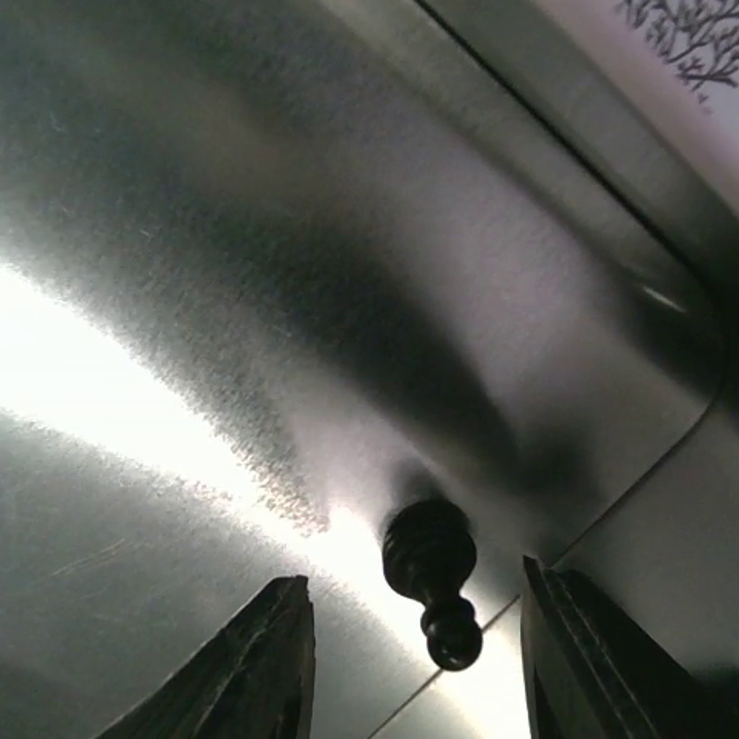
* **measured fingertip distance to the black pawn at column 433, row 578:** 1 centimeter.
